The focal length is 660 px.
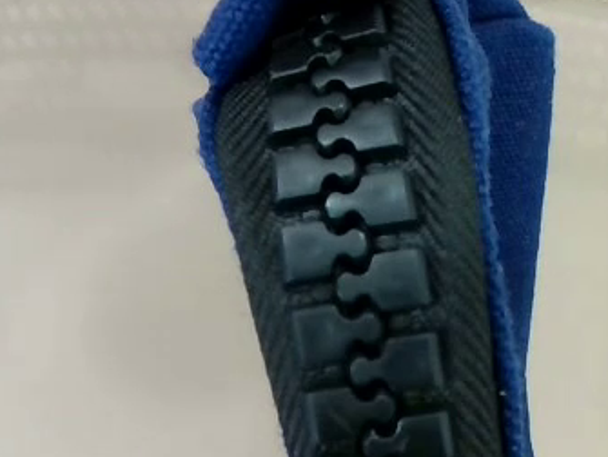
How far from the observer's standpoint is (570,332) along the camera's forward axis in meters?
0.356

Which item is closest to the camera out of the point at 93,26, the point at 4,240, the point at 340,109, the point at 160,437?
the point at 340,109

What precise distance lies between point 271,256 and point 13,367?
1.173ft

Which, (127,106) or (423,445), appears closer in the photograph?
(423,445)

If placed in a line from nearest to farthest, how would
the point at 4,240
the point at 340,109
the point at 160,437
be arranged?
the point at 340,109
the point at 4,240
the point at 160,437

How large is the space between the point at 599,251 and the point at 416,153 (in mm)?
322

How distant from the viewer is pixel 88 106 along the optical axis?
33.4 centimetres

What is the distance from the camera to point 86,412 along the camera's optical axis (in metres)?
0.374

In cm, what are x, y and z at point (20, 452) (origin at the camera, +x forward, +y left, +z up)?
(38.1, 18.6, -13.8)

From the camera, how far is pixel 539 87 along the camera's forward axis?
0.402ft

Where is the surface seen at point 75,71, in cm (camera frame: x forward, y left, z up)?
(33.0, 12.2, 8.4)

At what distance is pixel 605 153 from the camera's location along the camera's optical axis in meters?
0.332

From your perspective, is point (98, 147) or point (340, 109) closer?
point (340, 109)

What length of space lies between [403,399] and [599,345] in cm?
34.0

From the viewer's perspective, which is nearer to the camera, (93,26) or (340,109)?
(340,109)

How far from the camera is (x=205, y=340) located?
0.361 meters

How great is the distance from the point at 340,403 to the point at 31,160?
1.053 ft

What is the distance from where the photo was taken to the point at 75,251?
0.352 meters

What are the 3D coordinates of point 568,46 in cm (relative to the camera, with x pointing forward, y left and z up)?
(32.1, -13.7, 10.0)

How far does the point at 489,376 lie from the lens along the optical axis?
0.218ft

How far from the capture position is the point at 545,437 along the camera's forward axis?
14.61 inches

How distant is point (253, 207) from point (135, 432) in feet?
1.138

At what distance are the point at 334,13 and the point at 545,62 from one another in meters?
0.071
